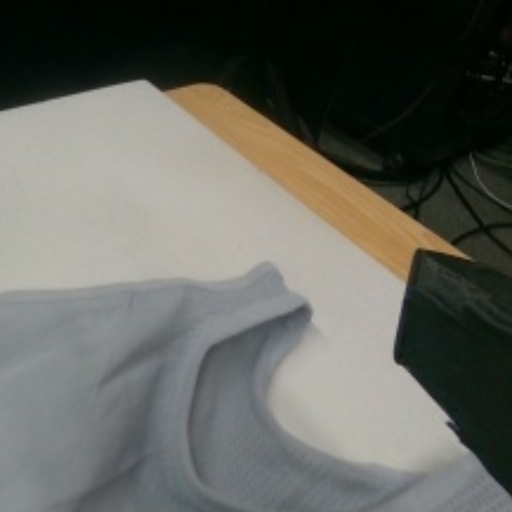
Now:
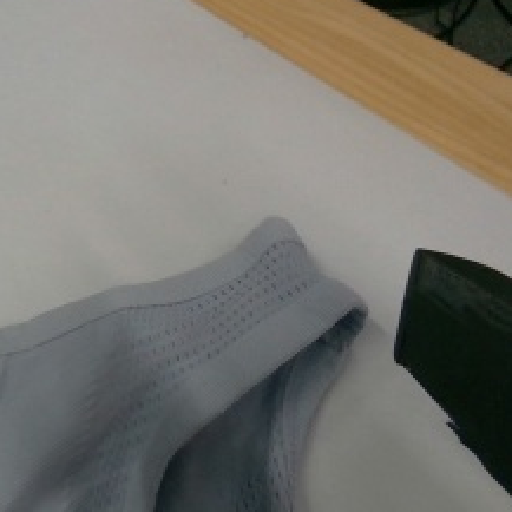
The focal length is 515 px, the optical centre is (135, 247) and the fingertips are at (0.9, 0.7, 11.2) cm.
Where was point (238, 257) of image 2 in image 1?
[243, 278]
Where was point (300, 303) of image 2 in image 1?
[272, 300]
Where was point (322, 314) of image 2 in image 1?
[284, 304]
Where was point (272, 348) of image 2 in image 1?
[248, 318]
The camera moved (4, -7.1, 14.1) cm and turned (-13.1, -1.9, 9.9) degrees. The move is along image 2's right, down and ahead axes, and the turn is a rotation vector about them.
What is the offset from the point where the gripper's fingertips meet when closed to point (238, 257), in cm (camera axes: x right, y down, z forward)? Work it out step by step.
In image 1: (243, 278)
Lens distortion: small
Without the rotation = (243, 278) rotated by (13.1, 1.9, -9.9) degrees = (256, 139)
Parallax in y = 139 - 257 = -118 px
Pixels from centre = 139 - 247 = -108 px
Depth = (focal length * move down - pixels from centre * move ahead) / parallax = (515 * (-7.1) - (-108) * 14.1) / (-118) = (-3656.5 - (-1522.8)) / (-118) = -2133.7 / (-118) = 18.1 cm
Right of the camera = (x - centre x) * depth / focal length = (238 - 135) * 18.1 / 515 = 3.6 cm
Down from the camera = (y - centre y) * depth / focal length = (257 - 247) * 18.1 / 515 = 0.4 cm
Offset = (right, down, depth) - fingertips = (3.6, 0.4, 18.1) - (0.9, 0.7, 11.2) = (2.7, -0.3, 6.9) cm
Is that point where the fingertips would close? no
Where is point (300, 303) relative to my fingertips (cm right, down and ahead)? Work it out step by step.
In image 1: (272, 300)
Lens distortion: small
Without the rotation = (272, 300) rotated by (13.1, 1.9, -9.9) degrees = (289, 156)
Parallax in y = 156 - 303 = -147 px
Pixels from centre = 156 - 247 = -91 px
Depth = (focal length * move down - pixels from centre * move ahead) / parallax = (515 * (-7.1) - (-91) * 14.1) / (-147) = (-3656.5 - (-1283.1)) / (-147) = -2373.4 / (-147) = 16.1 cm
Right of the camera = (x - centre x) * depth / focal length = (300 - 135) * 16.1 / 515 = 5.2 cm
Down from the camera = (y - centre y) * depth / focal length = (303 - 247) * 16.1 / 515 = 1.8 cm
Offset = (right, down, depth) - fingertips = (5.2, 1.8, 16.1) - (0.9, 0.7, 11.2) = (4.3, 1.1, 4.9) cm
Is that point where the fingertips would close? no
